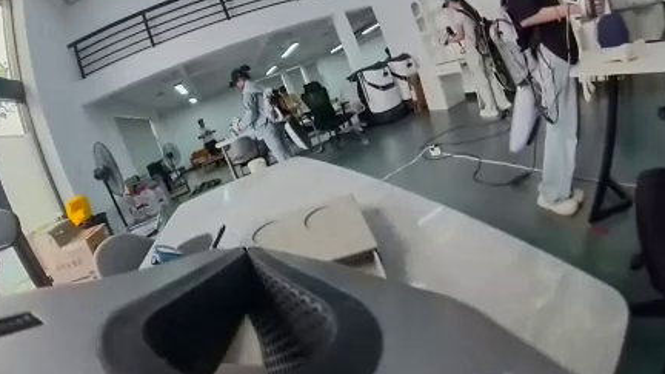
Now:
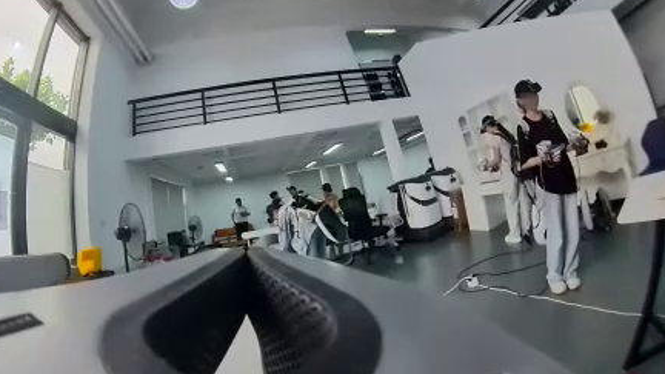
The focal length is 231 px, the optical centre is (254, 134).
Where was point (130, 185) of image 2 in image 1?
[95, 130]
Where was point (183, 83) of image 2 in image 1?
[121, 10]
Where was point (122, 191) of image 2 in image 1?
[89, 137]
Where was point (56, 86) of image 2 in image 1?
out of view
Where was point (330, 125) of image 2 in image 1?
[282, 24]
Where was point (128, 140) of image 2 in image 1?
[79, 84]
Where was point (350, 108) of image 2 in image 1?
[301, 4]
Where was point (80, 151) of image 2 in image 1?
[35, 109]
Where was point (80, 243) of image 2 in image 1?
[65, 197]
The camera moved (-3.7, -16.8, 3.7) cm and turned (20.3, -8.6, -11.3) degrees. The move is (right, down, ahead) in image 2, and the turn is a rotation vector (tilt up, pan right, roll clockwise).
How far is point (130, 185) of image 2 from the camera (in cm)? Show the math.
Same point in image 1: (95, 130)
Lens distortion: too large to triangulate
Estimated depth ≈ 408.6 cm
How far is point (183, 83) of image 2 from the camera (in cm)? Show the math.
Same point in image 1: (121, 10)
Lens distortion: too large to triangulate
Estimated depth ≈ 476.0 cm
